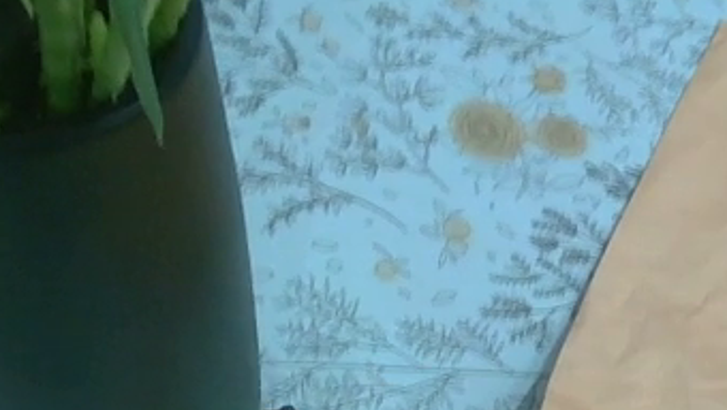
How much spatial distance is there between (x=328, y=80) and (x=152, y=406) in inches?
9.51

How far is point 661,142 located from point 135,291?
1.125ft

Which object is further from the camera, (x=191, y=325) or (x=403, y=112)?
(x=403, y=112)

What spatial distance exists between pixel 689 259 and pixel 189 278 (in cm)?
29.1

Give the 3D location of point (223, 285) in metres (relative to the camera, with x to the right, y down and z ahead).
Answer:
(-0.037, 0.023, 0.267)

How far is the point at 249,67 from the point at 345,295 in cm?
13.3

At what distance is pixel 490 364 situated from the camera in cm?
40.3

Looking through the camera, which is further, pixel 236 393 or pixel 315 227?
pixel 315 227

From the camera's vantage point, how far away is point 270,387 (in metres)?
0.386

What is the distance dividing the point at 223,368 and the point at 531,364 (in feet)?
0.529

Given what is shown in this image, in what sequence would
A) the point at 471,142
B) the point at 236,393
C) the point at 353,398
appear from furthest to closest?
the point at 471,142, the point at 353,398, the point at 236,393

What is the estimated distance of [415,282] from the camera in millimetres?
424

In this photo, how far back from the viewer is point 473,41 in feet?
1.693

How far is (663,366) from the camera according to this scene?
1.338ft

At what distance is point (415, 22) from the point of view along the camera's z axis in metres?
0.518

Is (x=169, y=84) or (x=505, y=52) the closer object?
(x=169, y=84)

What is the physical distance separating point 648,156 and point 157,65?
0.347m

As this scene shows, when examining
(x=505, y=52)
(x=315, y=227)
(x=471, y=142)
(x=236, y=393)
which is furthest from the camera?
(x=505, y=52)

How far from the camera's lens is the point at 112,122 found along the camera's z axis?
0.188m

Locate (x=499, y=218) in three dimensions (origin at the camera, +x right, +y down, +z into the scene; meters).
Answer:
(0.067, 0.007, 0.450)

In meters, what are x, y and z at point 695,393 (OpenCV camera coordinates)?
(0.152, 0.087, 0.401)

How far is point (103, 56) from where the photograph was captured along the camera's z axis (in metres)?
0.183

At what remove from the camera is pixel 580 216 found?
45.7 cm
